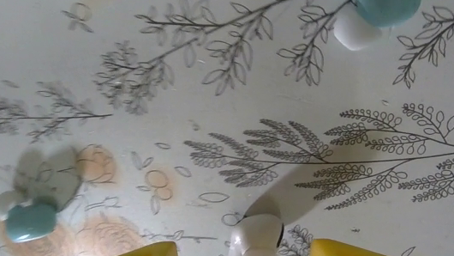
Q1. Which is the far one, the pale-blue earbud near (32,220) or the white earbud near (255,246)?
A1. The pale-blue earbud.

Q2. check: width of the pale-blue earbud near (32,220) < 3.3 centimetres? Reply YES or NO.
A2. YES.

